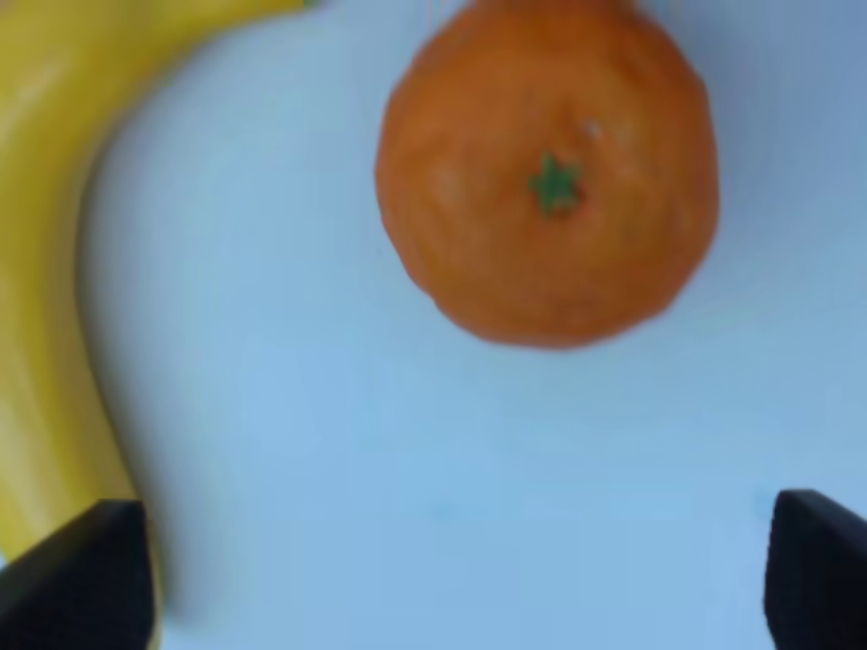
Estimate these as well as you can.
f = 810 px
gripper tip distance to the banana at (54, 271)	136 millimeters
